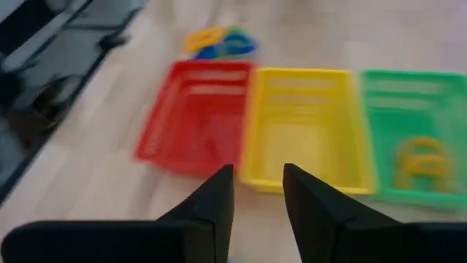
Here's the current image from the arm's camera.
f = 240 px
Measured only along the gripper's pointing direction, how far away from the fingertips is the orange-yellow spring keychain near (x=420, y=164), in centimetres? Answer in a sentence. The axial distance from the jaws to the orange-yellow spring keychain near (x=420, y=164) is 11.6 centimetres.
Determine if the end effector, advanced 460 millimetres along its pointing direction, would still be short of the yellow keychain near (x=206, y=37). Nope.
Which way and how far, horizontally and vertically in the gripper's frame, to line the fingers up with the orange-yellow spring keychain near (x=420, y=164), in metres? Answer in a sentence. In the tool frame, pointing the fingers straight at the orange-yellow spring keychain near (x=420, y=164) calls for a shift of 0.176 metres to the right and 0.057 metres down.
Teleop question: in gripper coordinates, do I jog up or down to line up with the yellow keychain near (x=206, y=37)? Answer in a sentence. To aim directly at the yellow keychain near (x=206, y=37), the end effector must shift, in its own frame, up.
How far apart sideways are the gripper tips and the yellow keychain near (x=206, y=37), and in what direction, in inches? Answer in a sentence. The left-right offset of the yellow keychain near (x=206, y=37) with respect to the end effector is 2.4 inches to the left.
